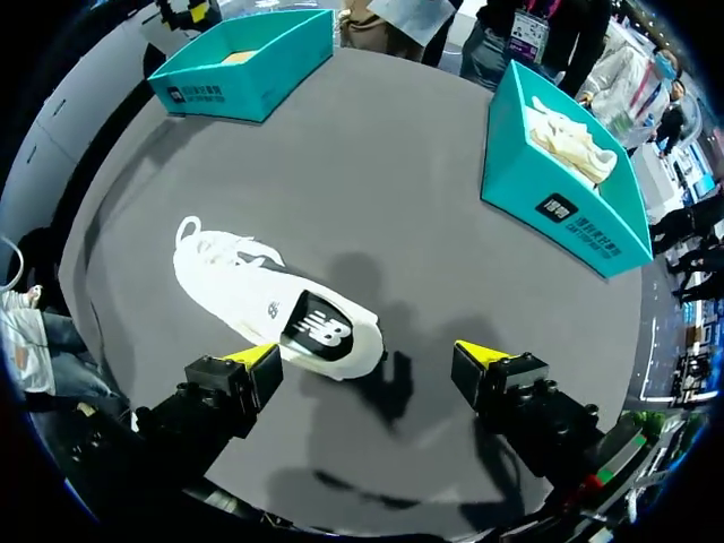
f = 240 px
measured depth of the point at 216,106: 0.339 m
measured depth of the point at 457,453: 0.242 m
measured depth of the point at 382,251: 0.314 m
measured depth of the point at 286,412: 0.251 m
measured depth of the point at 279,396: 0.257 m
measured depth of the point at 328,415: 0.254 m
